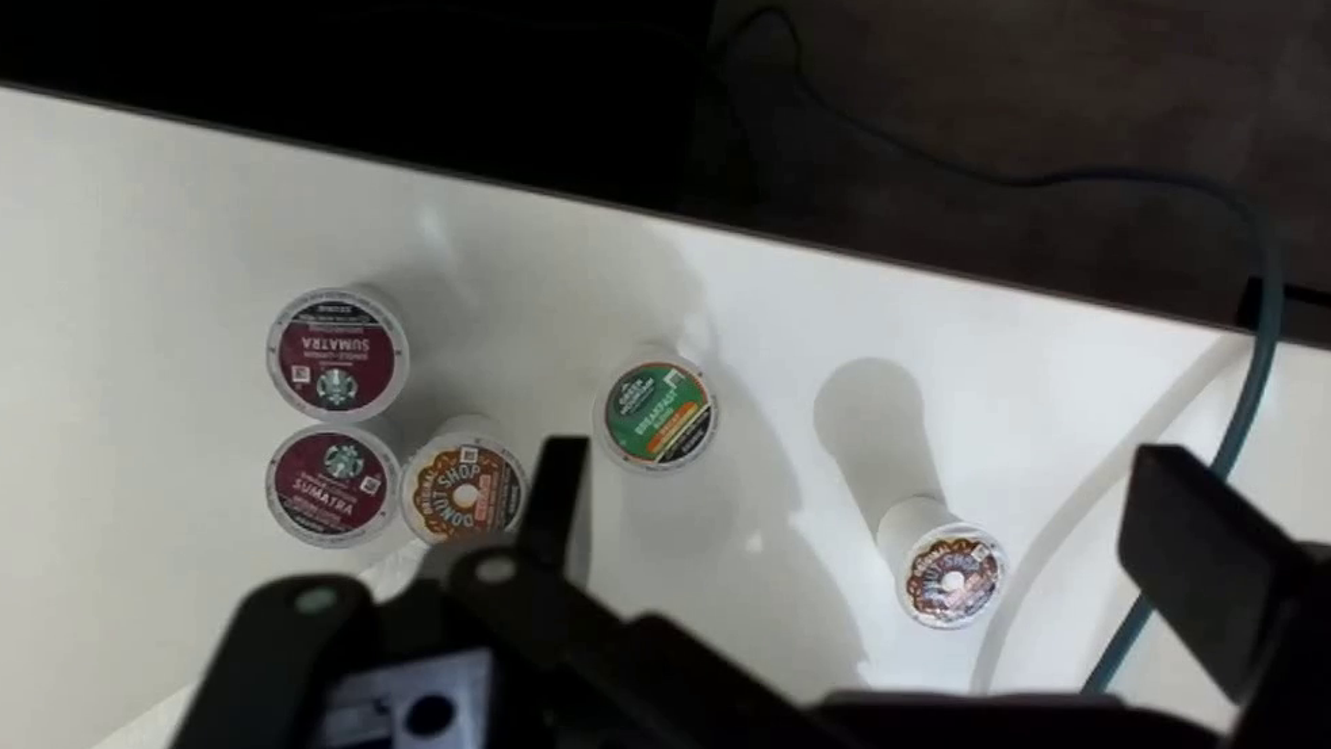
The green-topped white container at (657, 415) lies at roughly 38.4 cm from the camera.
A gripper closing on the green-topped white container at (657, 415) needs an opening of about 4.8 cm.
